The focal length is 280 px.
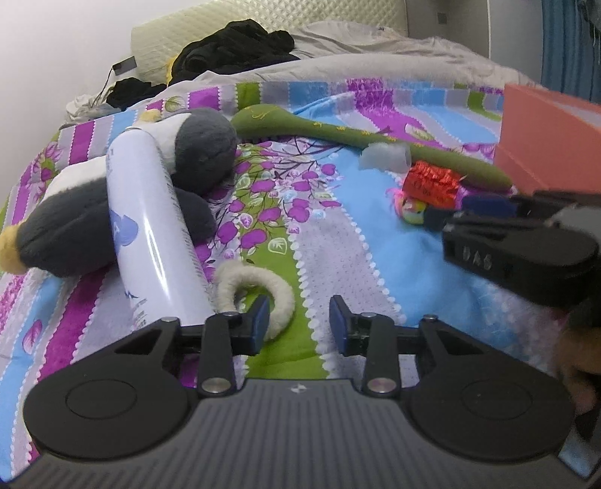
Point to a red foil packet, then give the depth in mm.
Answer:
(432, 184), 248 mm

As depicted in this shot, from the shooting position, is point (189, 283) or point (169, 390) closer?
point (169, 390)

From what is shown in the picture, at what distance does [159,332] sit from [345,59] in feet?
2.117

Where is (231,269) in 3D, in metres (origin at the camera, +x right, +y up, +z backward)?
(-0.052, -0.025, -0.212)

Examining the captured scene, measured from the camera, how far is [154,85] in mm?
1437

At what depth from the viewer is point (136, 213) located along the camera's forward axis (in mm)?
175

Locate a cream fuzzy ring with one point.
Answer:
(259, 290)

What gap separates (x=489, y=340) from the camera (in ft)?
0.468

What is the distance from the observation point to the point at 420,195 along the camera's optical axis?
23.0cm

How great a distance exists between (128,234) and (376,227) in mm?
201

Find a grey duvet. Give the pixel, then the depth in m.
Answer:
(376, 56), 0.537 m

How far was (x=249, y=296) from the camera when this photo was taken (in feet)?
0.684

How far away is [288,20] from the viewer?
4.554ft

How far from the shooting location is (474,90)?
483 mm

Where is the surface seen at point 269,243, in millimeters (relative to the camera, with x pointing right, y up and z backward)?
(-27, -6, -253)

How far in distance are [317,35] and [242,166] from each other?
2.640 feet

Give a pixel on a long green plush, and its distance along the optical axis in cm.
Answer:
(376,139), 33.9 cm

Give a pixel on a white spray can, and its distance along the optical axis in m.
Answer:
(150,226), 0.173 m

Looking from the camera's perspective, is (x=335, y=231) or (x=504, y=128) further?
(x=504, y=128)

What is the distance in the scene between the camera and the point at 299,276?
21.7 cm

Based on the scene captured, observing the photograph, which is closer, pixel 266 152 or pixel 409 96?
pixel 266 152

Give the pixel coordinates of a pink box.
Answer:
(548,139)

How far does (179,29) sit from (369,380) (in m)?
1.985
